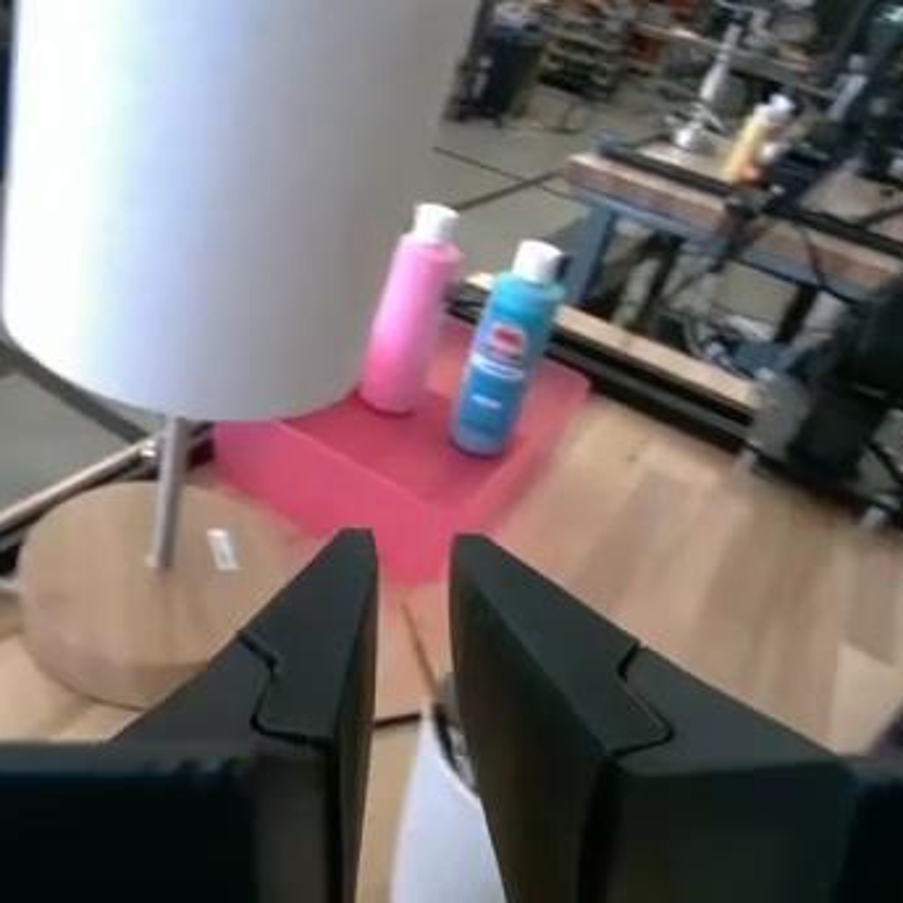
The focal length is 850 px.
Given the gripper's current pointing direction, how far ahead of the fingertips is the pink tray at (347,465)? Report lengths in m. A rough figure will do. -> 0.37
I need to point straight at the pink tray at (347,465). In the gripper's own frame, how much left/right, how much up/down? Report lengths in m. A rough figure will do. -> left 0.01, down 0.13
